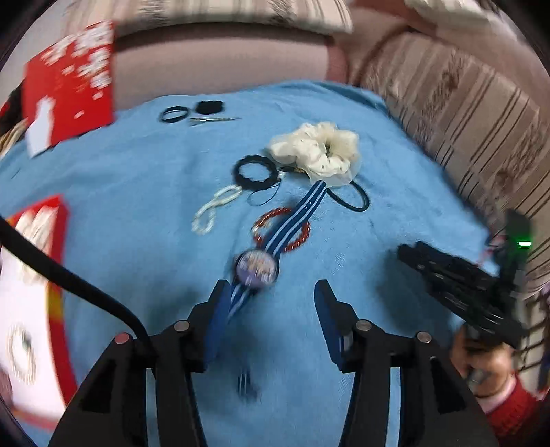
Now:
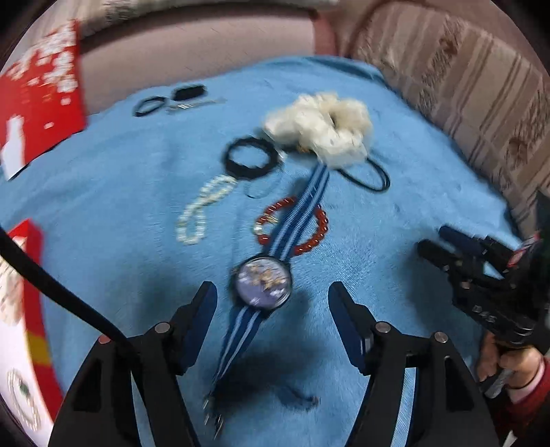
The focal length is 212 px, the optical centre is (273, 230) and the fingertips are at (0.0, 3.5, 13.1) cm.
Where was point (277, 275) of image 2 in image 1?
[267, 265]
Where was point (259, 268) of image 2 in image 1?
[255, 258]
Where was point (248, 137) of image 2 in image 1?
[255, 155]
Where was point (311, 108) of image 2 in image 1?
[310, 135]
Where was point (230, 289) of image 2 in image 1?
[230, 271]
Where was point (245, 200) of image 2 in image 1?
[247, 206]
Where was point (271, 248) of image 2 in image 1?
[265, 245]
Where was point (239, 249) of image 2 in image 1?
[239, 243]
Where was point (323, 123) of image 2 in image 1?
[318, 150]
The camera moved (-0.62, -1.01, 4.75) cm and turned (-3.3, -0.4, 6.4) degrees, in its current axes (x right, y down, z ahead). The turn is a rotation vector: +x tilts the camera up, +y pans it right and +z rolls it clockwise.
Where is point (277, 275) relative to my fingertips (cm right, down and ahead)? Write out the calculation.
In image 1: (267, 265)
Lens distortion: small
Corrected for the turn = (267, 265) rotated by (3.3, 0.4, -6.4) degrees = (272, 253)
Parallax in y = 253 − 275 = -22 px
Pixels from centre = 253 − 230 = 23 px
Depth = (focal length × move down − pixels from centre × move ahead) / parallax = (212 × (-1.01) − 23 × 4.75) / (-22) = (-214.12 − 109.25) / (-22) = -323.37 / (-22) = 14.7 cm
Right of the camera = (x − centre x) × depth / focal length = (277 − 273) × 14.7 / 212 = 0.3 cm
Down from the camera = (y − centre y) × depth / focal length = (275 − 230) × 14.7 / 212 = 3.1 cm
Offset = (right, down, depth) − fingertips = (0.3, 3.1, 14.7) − (0.0, 3.5, 13.1) = (0.3, -0.4, 1.6) cm
Would closing now pinch that exact spot? no
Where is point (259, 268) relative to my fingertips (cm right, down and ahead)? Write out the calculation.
In image 1: (255, 258)
Lens distortion: small
Corrected for the turn = (255, 258) rotated by (3.3, 0.4, -6.4) degrees = (259, 247)
Parallax in y = 247 − 268 = -21 px
Pixels from centre = 247 − 230 = 17 px
Depth = (focal length × move down − pixels from centre × move ahead) / parallax = (212 × (-1.01) − 17 × 4.75) / (-21) = (-214.12 − 80.75) / (-21) = -294.87 / (-21) = 14.0 cm
Right of the camera = (x − centre x) × depth / focal length = (259 − 273) × 14.0 / 212 = -0.9 cm
Down from the camera = (y − centre y) × depth / focal length = (268 − 230) × 14.0 / 212 = 2.5 cm
Offset = (right, down, depth) − fingertips = (-0.9, 2.5, 14.0) − (0.0, 3.5, 13.1) = (-0.9, -1.0, 0.9) cm
Would closing now pinch that exact spot? maybe
